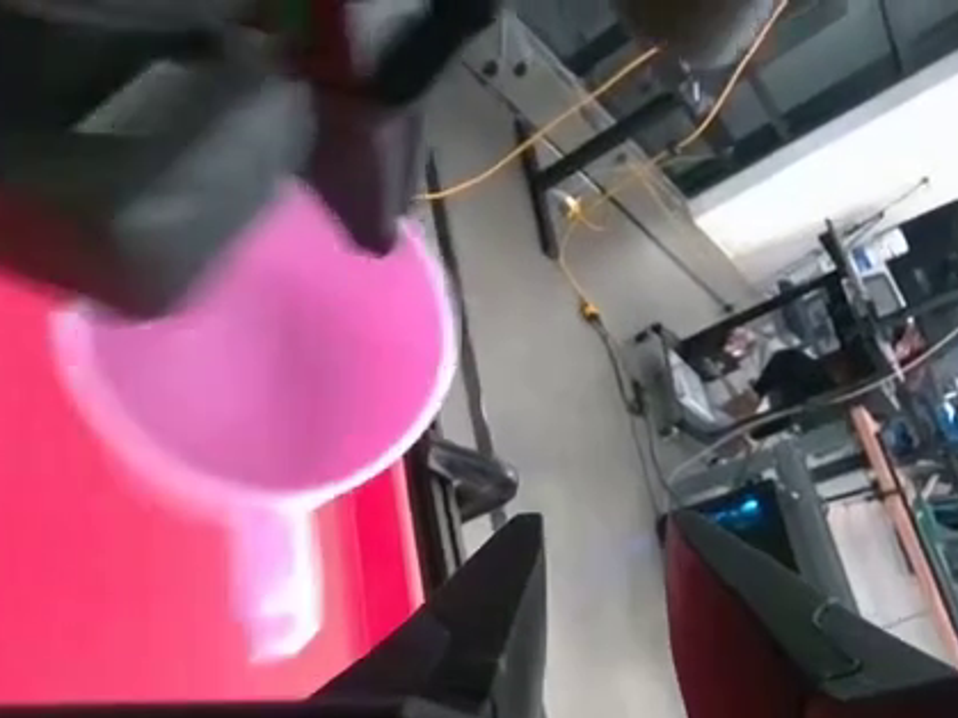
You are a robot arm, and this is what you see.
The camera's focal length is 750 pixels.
1. Going 2 in along the direction the fingers point: short of the pink mug still? True or false?
true
2. How far should you strafe to line up with the pink mug? No need to be exact.
Around 3 in to the left.
